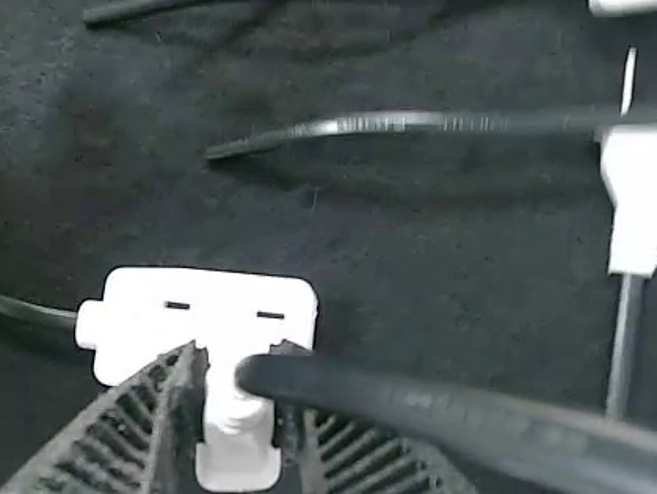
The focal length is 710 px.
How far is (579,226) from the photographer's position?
6.98 inches

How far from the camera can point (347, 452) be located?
99 millimetres

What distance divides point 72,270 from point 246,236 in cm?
4.9

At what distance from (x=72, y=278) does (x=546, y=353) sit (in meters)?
0.12

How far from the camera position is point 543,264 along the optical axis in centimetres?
17.6

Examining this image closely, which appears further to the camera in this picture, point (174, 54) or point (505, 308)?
point (174, 54)

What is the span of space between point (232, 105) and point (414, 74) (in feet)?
0.16

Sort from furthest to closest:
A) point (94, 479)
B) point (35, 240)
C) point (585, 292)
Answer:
point (35, 240) → point (585, 292) → point (94, 479)

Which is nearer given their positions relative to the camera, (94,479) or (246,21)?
(94,479)

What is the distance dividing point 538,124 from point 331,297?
6.8cm

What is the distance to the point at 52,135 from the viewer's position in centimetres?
20.2

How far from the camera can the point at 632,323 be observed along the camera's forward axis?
0.557 ft

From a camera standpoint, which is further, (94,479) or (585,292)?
(585,292)

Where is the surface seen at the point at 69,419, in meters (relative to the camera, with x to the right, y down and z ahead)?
(-0.067, 0.045, 0.181)

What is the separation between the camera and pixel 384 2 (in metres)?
0.20

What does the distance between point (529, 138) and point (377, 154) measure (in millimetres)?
38

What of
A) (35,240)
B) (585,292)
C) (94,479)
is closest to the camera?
(94,479)

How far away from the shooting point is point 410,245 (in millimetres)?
181

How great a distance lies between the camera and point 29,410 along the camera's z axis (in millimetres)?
183

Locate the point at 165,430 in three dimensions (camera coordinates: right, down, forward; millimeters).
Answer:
(-24, 27, 105)

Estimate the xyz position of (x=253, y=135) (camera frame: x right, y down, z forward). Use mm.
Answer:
(-20, -30, 193)

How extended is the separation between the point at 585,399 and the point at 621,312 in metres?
0.02

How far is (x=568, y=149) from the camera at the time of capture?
0.18m
